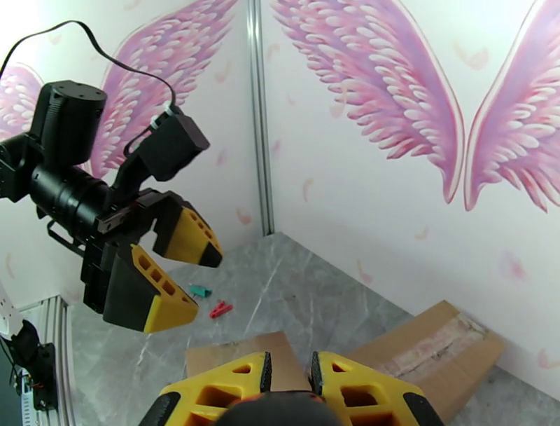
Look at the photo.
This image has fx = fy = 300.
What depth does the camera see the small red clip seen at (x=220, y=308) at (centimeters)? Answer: 61.8 centimeters, roughly.
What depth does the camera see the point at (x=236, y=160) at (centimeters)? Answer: 87.2 centimeters, roughly.
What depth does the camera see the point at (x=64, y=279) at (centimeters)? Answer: 63.7 centimeters, roughly.
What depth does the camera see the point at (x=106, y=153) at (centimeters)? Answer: 64.6 centimeters, roughly.
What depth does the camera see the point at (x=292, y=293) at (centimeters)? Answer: 67.6 centimeters, roughly.
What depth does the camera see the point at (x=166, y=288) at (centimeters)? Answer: 18.1 centimeters, roughly.
